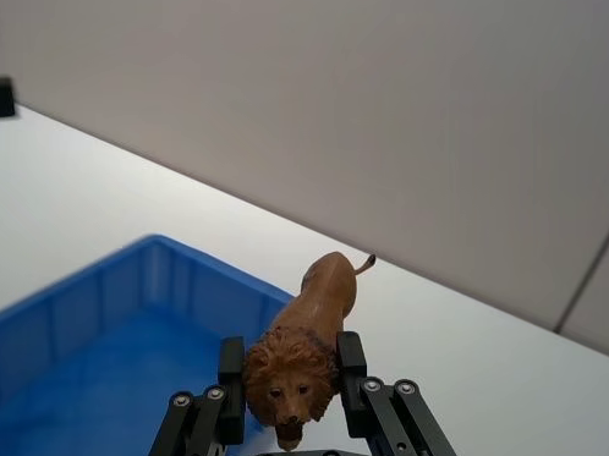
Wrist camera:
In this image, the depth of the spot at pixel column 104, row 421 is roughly 13 in.
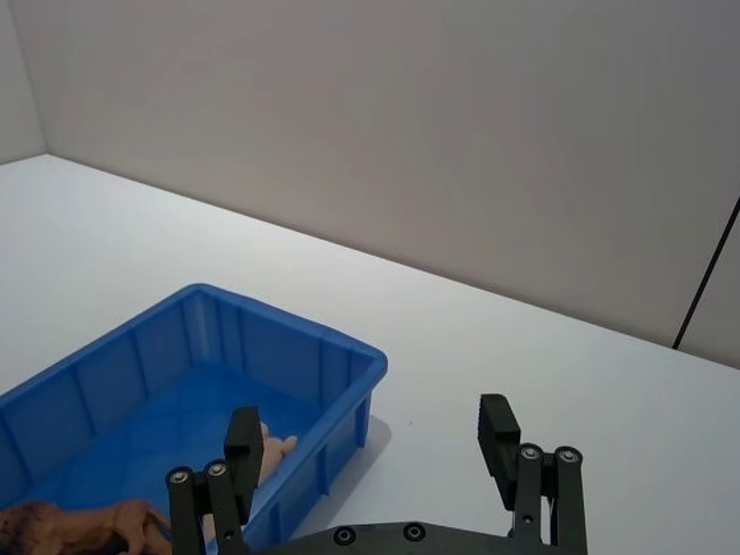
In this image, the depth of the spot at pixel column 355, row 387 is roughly 13 in.
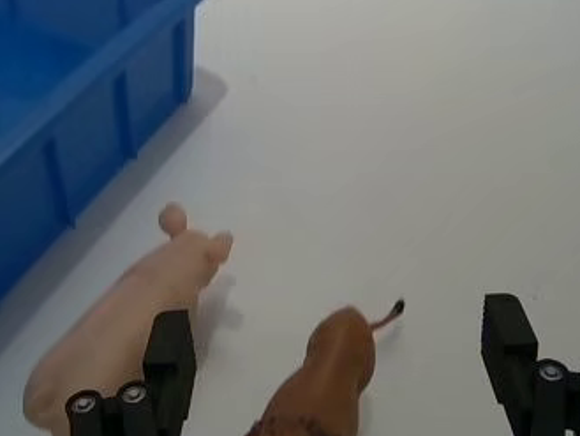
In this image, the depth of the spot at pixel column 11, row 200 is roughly 10 in.
